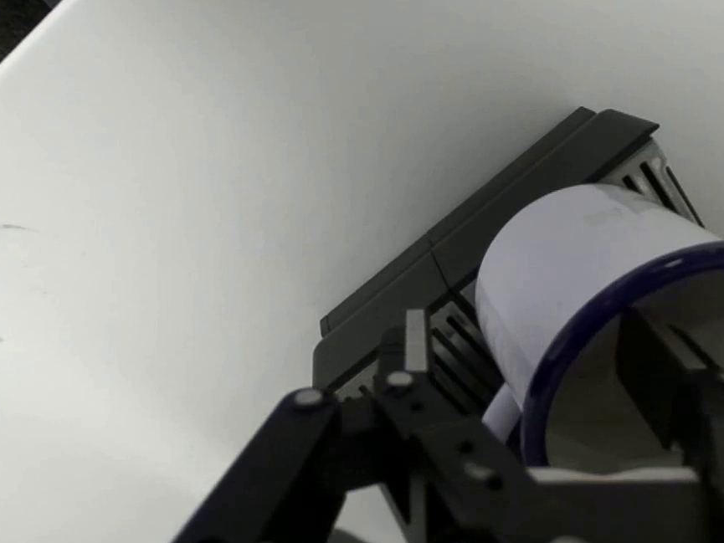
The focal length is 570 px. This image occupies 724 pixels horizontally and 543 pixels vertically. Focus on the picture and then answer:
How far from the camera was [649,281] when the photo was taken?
129 millimetres

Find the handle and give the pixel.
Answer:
(503,412)

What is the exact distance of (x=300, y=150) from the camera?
266 mm

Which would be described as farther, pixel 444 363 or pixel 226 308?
pixel 226 308

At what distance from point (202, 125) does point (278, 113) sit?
0.109 ft

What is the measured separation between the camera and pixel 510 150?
0.888 feet

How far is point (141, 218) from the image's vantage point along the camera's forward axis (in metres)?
0.276

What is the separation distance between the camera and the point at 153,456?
329 millimetres

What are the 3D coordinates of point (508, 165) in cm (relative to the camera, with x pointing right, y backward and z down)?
(7.2, -27.3, -5.2)

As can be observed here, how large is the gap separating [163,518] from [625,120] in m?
0.325

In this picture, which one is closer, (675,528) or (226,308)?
(675,528)

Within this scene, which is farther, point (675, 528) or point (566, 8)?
point (566, 8)

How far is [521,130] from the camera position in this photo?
0.877 feet

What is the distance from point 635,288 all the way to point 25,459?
0.327 meters

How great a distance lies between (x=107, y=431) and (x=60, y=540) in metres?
0.085

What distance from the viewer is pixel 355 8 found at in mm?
244

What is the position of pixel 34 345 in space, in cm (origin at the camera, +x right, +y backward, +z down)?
(-16.0, -29.9, 3.6)

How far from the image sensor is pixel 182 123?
0.260m
